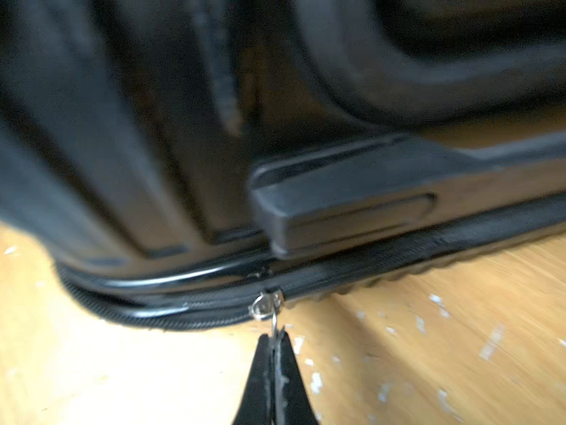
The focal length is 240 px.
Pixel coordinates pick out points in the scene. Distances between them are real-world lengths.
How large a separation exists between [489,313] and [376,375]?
10.4 cm

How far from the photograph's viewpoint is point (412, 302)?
0.200 metres

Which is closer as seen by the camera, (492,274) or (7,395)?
(7,395)

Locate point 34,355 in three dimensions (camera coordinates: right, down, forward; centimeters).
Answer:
(-18.4, 9.8, 16.0)

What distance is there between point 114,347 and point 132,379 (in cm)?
2.6

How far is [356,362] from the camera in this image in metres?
0.174

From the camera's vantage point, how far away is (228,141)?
0.059 metres

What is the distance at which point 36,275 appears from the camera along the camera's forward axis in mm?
189

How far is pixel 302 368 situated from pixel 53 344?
0.613 feet

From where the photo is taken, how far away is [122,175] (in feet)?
0.188

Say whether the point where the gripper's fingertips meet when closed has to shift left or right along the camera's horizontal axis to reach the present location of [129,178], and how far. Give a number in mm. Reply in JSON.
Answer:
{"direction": "left", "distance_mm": 32}

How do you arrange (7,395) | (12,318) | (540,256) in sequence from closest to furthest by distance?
(7,395)
(12,318)
(540,256)

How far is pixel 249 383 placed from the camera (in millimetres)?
71

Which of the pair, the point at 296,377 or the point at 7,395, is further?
the point at 7,395

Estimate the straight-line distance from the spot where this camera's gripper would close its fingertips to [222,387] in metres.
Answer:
0.094

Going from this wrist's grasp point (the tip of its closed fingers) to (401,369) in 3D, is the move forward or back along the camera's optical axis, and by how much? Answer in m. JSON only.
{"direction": "forward", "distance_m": 0.080}

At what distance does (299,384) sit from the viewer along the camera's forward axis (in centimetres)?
7.1

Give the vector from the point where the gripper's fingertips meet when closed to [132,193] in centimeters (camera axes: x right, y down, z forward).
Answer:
(-3.3, -5.5, -3.4)

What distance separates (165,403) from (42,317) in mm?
123

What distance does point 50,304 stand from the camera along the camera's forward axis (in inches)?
7.02

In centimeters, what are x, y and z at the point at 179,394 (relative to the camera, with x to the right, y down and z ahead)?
(-7.0, 11.4, 15.5)

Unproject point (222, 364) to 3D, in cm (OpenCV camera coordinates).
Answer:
(-4.3, 10.0, 16.6)

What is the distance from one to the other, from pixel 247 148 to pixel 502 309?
243mm

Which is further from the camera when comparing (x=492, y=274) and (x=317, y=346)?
(x=492, y=274)

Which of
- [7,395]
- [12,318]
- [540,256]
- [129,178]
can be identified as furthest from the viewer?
[540,256]

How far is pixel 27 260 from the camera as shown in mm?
195

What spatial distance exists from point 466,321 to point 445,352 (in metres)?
0.031
